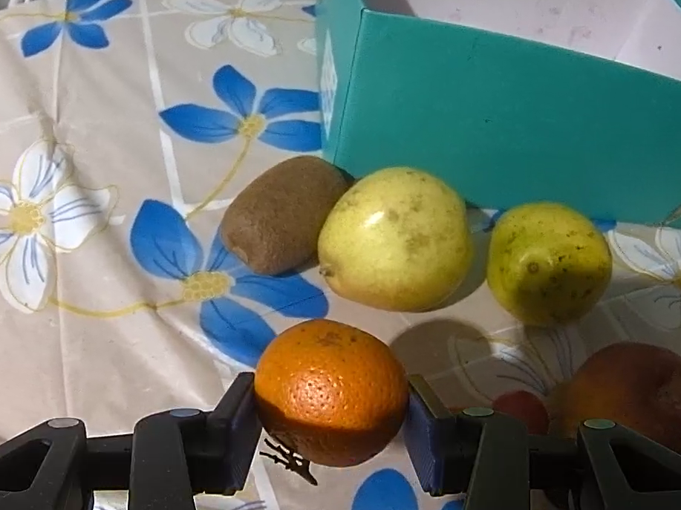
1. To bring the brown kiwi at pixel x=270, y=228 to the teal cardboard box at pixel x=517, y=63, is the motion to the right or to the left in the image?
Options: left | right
right
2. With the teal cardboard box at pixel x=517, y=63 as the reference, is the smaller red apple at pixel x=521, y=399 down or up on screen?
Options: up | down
down
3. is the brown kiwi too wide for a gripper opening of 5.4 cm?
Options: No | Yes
No
